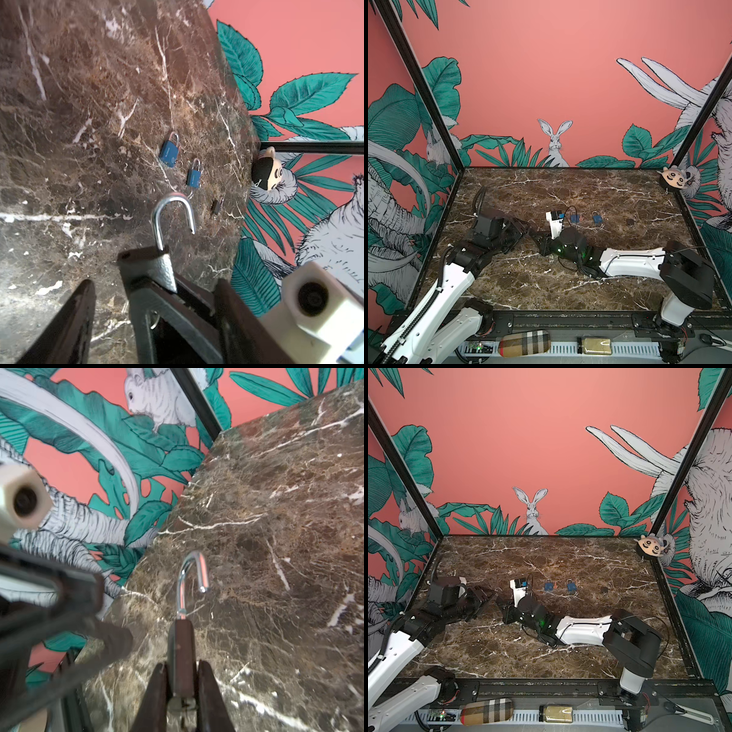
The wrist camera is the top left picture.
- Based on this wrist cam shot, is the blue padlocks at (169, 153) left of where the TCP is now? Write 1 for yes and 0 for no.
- 0
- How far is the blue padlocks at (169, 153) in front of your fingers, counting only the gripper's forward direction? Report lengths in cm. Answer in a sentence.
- The gripper's remaining advance to be level with the blue padlocks at (169, 153) is 29.9 centimetres.
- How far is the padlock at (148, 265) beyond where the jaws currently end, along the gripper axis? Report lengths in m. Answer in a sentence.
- The approach depth from the fingertips to the padlock at (148, 265) is about 0.026 metres.
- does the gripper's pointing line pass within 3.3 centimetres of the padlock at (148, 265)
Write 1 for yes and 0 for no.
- 1
